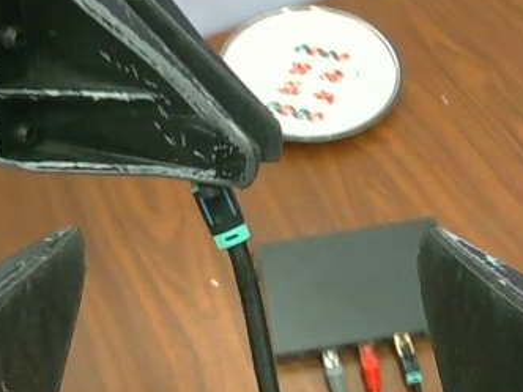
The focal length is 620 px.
Input: In a depth image where larger numbers mean farther from the camera, which would have the larger value, the switch port or the plug?
Output: the switch port
Input: Relative to the switch port, does the gripper go away from or toward it when sliding slightly right in the camera's view?
Output: toward
Input: To look directly at the black box @ <344, 269>, should a person facing the camera head-on turn left or right?
Output: left
Input: If the camera had to dodge the black box @ <344, 269>, which way should it dodge, right or left?
Output: left
Input: Suppose a sound pulse were emitted from the camera. Which would it hit sooner, the plug or the switch port?
Output: the plug
